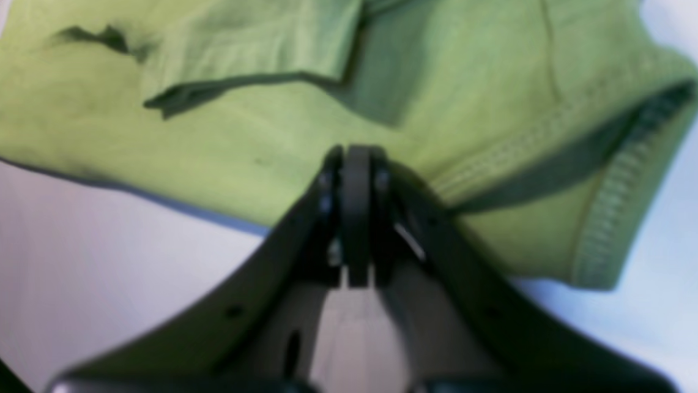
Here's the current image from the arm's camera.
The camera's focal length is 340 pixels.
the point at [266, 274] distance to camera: 6.8 cm
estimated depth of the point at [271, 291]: 6.3 cm
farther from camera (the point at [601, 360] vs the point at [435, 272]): the point at [435, 272]
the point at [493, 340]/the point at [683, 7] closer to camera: the point at [493, 340]
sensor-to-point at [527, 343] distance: 5.0 cm
